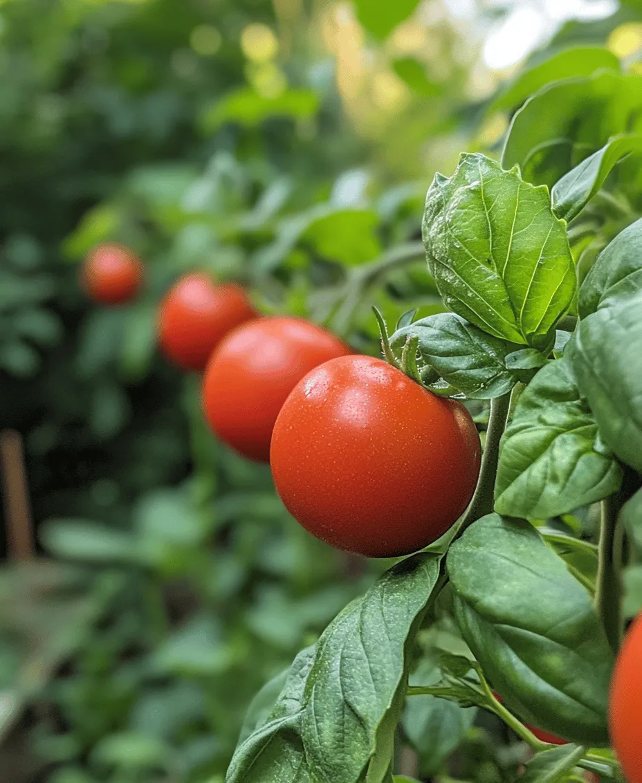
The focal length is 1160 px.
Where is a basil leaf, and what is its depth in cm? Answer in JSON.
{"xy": [533, 628], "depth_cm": 26.8}
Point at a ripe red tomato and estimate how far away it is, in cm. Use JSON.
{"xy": [373, 458], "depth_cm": 31.8}
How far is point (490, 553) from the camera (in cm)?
28.2
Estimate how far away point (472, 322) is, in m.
0.308
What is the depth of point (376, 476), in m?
0.318
